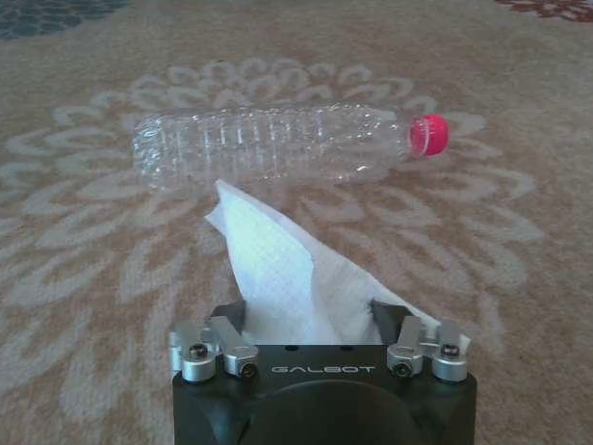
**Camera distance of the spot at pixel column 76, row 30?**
About 55.3 centimeters

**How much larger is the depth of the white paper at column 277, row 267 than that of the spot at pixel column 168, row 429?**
About 4.3 centimeters

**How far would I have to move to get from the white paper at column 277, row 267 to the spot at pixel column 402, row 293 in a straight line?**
About 8.0 centimeters

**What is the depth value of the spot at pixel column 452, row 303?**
About 22.7 centimeters

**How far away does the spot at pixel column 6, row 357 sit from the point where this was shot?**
About 19.9 centimeters

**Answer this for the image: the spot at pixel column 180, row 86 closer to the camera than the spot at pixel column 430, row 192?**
No

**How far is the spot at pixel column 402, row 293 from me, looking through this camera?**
About 23.2 centimeters

